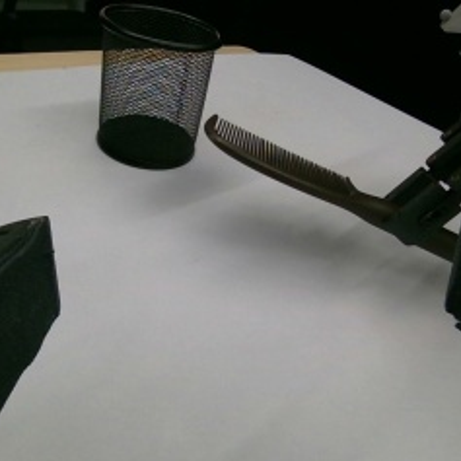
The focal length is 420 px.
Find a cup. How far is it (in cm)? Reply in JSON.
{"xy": [152, 88], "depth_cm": 29.3}
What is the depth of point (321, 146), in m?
0.443
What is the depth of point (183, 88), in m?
0.300
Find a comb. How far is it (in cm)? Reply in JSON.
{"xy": [288, 170], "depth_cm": 26.0}
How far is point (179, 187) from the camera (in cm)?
32.5
